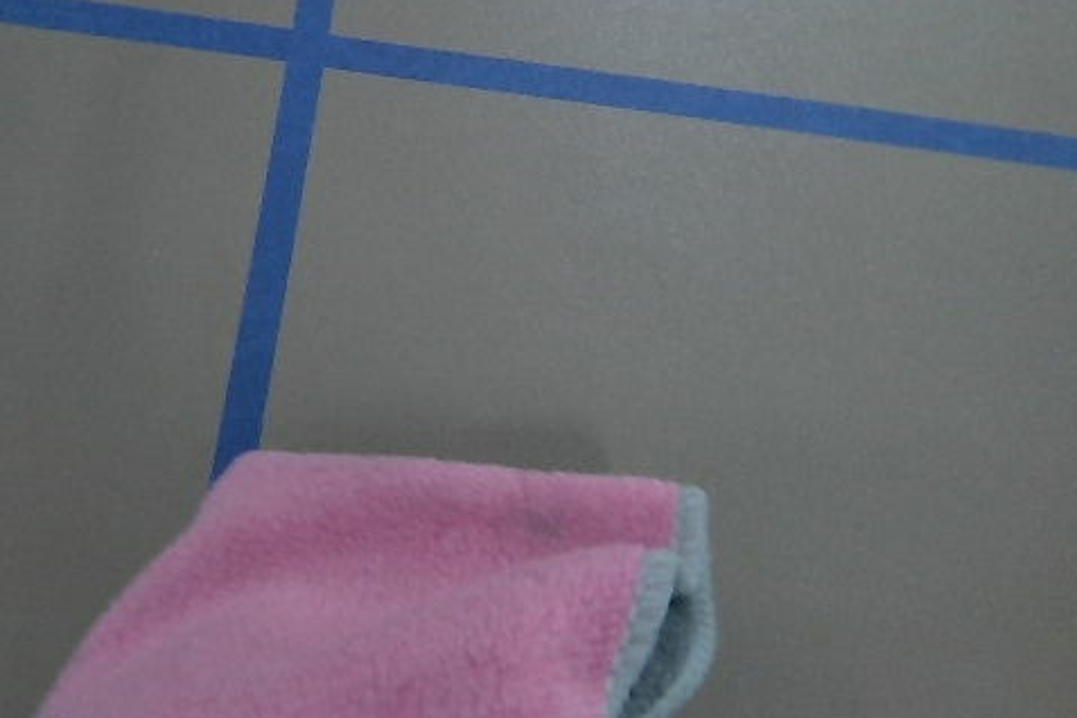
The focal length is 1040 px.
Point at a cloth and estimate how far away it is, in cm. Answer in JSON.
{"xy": [369, 635], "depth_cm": 16.7}
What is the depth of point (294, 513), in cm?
19.3
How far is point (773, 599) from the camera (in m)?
0.244
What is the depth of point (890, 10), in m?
0.294
